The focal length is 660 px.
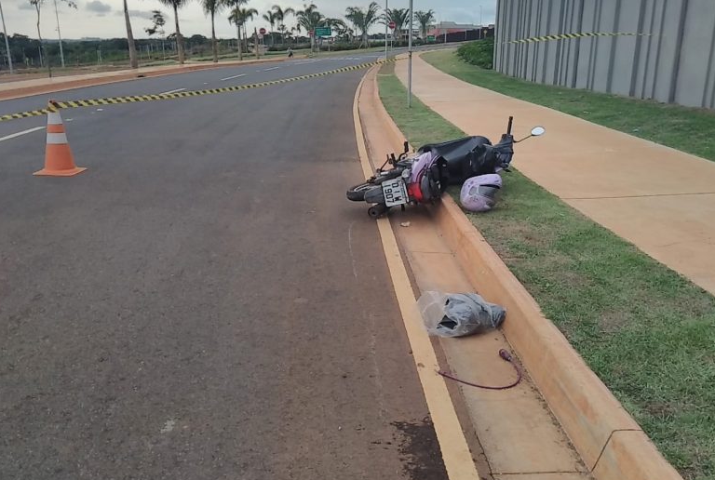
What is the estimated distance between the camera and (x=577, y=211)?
6486 mm

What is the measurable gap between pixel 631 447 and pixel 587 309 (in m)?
1.50

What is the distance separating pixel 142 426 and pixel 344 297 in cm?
198

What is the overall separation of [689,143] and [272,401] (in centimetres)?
859

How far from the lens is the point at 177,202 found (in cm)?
755

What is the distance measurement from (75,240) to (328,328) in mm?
3027

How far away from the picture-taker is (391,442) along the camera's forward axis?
127 inches

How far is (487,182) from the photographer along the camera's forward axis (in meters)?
6.49

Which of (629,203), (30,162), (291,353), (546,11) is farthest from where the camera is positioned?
(546,11)

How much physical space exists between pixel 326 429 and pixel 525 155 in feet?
23.7

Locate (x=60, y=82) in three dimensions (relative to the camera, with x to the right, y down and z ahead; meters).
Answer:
(-11.47, -6.09, 26.00)

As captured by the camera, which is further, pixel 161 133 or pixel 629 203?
pixel 161 133

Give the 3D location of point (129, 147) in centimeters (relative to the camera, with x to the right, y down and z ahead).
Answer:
(-378, -154, 1115)

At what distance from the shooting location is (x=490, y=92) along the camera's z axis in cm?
2012

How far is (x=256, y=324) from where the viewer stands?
4453 mm

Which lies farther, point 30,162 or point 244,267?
point 30,162

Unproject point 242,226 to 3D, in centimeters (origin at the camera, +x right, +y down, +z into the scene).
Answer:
(-114, -13, 665)

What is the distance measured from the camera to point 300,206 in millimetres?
7491

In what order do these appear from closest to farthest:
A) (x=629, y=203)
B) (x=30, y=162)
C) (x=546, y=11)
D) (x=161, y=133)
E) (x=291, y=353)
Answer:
(x=291, y=353), (x=629, y=203), (x=30, y=162), (x=161, y=133), (x=546, y=11)

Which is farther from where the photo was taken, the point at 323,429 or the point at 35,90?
the point at 35,90

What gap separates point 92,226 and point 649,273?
5.08 m

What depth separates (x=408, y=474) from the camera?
2.99m

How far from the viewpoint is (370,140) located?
12402mm
